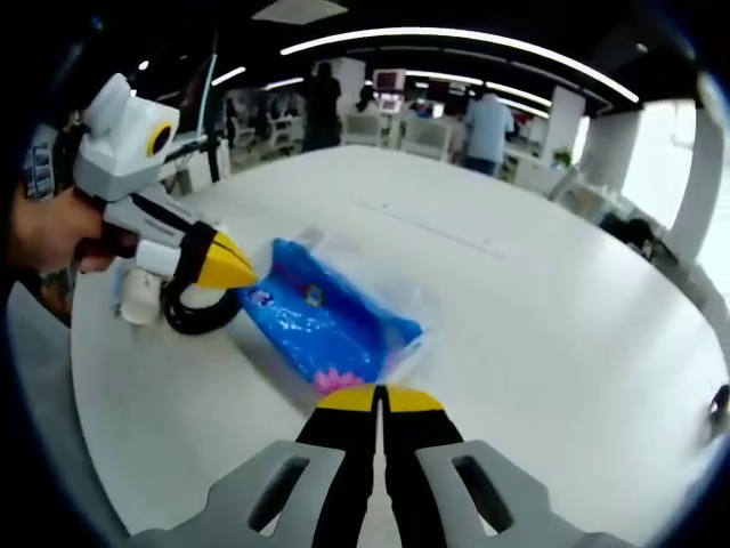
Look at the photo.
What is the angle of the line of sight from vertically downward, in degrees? 51
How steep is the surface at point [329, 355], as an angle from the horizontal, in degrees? 4
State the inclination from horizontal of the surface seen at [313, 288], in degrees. 54
